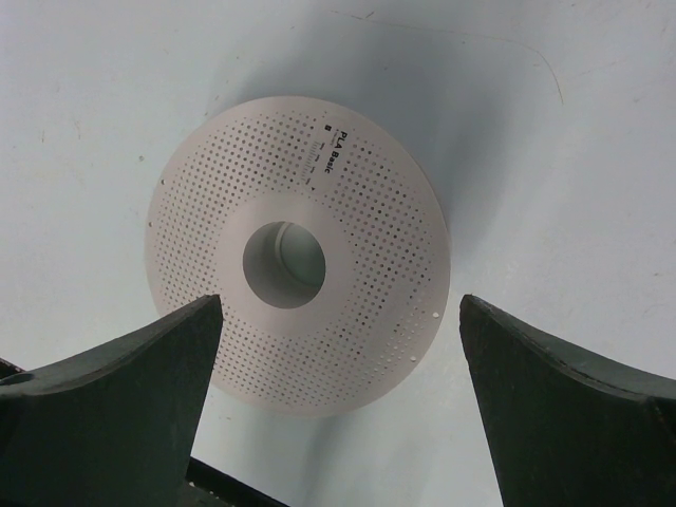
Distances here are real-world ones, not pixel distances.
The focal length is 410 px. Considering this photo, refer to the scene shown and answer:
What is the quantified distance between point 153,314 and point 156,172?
4.86 inches

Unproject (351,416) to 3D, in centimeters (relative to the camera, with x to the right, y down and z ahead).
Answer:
(0.7, 13.0, 33.3)

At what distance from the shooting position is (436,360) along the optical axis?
307 mm

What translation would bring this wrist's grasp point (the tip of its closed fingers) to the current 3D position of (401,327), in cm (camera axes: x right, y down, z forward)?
(3.5, 2.5, 8.9)

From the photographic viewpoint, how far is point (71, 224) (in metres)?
0.370

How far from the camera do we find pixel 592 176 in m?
0.262

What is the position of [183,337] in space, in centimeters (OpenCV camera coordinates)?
(-4.4, 2.2, 11.4)

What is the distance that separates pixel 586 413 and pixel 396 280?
164 millimetres

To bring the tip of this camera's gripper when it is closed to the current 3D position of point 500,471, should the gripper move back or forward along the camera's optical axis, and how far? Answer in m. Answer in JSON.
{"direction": "back", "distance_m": 0.038}

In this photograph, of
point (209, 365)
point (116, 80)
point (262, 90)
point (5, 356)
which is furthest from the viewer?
point (5, 356)

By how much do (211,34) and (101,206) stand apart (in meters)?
0.174

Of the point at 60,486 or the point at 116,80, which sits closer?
the point at 60,486

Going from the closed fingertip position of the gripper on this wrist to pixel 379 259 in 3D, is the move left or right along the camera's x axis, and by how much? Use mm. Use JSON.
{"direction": "right", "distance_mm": 22}

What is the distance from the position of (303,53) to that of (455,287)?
20.0 cm

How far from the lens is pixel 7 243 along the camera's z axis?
1.287 ft

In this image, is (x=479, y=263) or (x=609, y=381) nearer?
(x=609, y=381)

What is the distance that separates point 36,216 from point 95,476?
39.3 centimetres

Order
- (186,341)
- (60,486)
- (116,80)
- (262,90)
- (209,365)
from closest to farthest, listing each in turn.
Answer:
(60,486) < (186,341) < (209,365) < (262,90) < (116,80)

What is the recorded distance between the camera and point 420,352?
23.8 cm

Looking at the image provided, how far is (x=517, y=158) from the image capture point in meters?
0.271

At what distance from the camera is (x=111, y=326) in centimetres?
37.8

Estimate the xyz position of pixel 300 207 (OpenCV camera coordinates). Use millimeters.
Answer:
(-25, -29, 243)

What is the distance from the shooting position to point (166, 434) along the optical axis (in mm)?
103

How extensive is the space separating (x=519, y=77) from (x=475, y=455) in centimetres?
27.2

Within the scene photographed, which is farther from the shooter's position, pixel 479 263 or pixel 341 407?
pixel 479 263

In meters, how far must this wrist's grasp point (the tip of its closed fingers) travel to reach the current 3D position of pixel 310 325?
0.109

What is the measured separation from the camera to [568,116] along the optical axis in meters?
0.260
